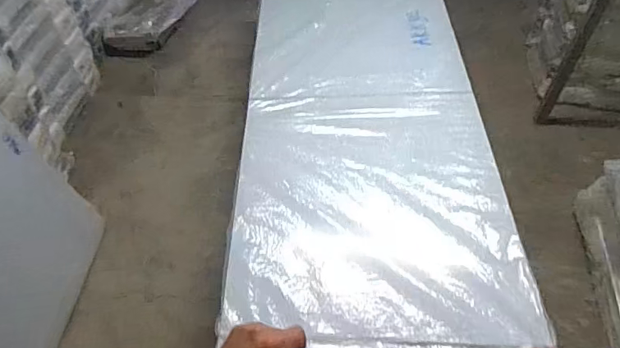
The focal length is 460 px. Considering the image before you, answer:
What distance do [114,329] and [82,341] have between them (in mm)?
100

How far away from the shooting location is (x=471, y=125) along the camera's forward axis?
152.9 cm

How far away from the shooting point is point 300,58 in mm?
1761

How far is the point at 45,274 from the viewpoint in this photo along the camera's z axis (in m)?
1.478

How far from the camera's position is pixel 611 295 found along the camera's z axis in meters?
1.435

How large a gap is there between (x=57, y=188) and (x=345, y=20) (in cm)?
125.5

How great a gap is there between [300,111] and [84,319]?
0.986 m

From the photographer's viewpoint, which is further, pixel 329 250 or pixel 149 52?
pixel 149 52

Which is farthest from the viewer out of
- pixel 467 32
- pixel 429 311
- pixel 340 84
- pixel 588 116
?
pixel 467 32

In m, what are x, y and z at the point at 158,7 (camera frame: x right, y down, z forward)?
(-0.759, -0.831, 2.263)

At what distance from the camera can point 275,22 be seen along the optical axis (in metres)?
1.834

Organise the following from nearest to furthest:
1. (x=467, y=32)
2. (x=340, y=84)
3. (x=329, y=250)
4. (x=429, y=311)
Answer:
(x=429, y=311) < (x=329, y=250) < (x=340, y=84) < (x=467, y=32)

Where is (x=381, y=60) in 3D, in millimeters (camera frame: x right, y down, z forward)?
(271, -434, 1756)

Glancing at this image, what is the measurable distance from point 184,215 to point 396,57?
1.003 meters

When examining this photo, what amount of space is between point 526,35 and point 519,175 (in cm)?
94.9

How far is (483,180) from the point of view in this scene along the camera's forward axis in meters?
1.383

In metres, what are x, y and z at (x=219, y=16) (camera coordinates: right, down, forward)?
(-0.485, -0.848, 2.439)

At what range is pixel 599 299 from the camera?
1497mm

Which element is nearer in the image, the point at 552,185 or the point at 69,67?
the point at 552,185

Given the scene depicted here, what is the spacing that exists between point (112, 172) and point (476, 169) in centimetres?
139.4

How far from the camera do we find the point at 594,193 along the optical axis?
157.9 centimetres

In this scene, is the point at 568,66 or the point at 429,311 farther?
the point at 568,66

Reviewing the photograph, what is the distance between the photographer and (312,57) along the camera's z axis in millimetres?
1770
